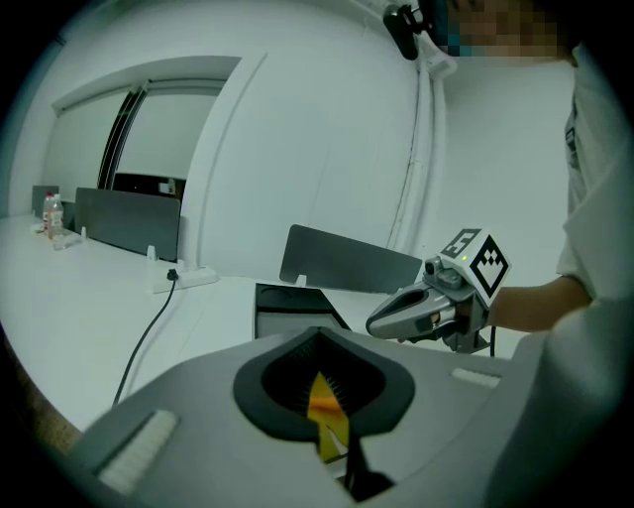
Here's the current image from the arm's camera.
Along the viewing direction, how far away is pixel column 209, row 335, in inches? The range from the camera to pixel column 209, row 335 is 10.2 in.
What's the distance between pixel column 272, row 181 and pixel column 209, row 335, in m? The distance from pixel column 272, row 181 to pixel column 209, row 335 is 0.597 m.
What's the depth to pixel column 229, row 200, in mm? From where the picture was taken, pixel column 229, row 200 is about 561 mm away.
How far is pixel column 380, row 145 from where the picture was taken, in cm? The distance between the lens and pixel column 380, row 145 is 69.1 cm.
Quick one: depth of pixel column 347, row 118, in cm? The depth of pixel column 347, row 118 is 60.7 cm.
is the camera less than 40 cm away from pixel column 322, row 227 No.
